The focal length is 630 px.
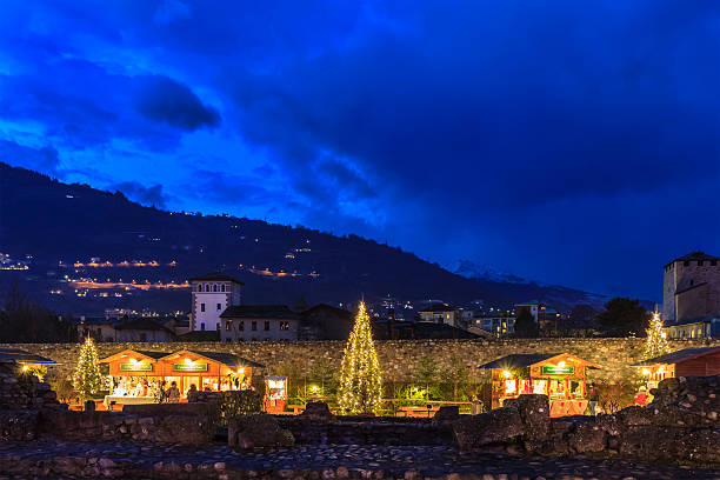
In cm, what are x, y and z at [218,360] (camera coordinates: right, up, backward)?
(-541, -460, -2417)

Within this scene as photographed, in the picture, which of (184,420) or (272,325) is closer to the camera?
(184,420)

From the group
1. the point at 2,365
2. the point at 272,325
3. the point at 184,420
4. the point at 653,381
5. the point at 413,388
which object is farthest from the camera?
the point at 272,325

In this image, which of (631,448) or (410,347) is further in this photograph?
(410,347)

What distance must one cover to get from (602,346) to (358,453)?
24.5 m

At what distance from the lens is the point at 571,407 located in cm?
1914

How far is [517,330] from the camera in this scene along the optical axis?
6256 centimetres

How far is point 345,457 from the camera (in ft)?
24.1

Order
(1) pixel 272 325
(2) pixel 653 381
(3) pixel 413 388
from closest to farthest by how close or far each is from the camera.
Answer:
(2) pixel 653 381 < (3) pixel 413 388 < (1) pixel 272 325

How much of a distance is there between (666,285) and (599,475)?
59918 mm

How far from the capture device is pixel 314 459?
717 centimetres

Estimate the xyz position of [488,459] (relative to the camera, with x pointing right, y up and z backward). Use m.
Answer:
(1.41, -2.40, -6.91)

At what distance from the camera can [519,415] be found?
7230 mm

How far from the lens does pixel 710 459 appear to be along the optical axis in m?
6.55

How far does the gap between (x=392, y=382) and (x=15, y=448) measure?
2418 centimetres

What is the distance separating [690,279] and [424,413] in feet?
135

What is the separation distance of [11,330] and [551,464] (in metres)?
51.2

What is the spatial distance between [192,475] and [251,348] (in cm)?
2714

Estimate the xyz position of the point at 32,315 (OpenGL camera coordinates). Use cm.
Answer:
(-2559, -593, -4944)

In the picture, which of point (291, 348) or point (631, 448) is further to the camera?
point (291, 348)

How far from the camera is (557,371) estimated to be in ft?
73.6

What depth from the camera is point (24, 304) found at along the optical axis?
58.4 metres

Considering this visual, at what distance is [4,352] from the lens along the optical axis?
2277 centimetres
